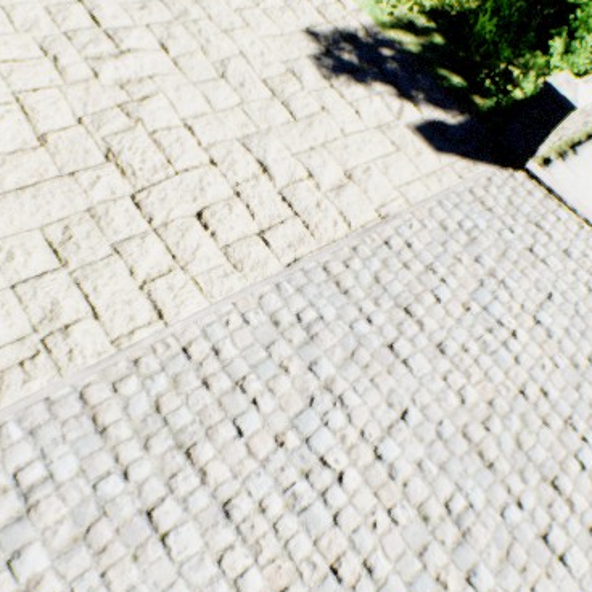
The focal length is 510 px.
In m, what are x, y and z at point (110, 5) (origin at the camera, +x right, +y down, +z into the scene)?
(-1.94, -3.04, 5.23)

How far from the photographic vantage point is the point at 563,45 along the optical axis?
572 cm

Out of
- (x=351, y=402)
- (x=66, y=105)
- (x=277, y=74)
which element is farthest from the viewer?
(x=277, y=74)

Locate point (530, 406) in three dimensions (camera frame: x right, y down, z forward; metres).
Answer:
(1.87, 0.87, 4.20)

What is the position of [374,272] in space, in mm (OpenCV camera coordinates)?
(673, -212, 4473)

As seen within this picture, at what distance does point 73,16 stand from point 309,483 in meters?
4.88

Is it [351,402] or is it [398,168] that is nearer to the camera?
[351,402]

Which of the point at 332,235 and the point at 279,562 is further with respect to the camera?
the point at 332,235

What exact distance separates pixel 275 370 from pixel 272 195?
5.52ft

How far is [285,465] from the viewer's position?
3.38 m

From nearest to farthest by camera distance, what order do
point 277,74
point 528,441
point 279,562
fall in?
point 279,562 < point 528,441 < point 277,74

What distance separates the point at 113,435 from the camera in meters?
3.18

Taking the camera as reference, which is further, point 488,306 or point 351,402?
point 488,306

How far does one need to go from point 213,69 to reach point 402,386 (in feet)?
12.0

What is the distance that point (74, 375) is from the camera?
10.8ft

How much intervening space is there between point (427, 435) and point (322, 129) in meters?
3.16

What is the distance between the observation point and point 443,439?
380 centimetres

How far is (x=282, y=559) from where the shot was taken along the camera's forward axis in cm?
309

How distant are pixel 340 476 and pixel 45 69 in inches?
167

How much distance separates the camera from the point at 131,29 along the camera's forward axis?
16.8ft

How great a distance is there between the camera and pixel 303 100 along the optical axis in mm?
5388

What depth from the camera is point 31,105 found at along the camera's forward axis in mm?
4273

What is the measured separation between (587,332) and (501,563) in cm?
238
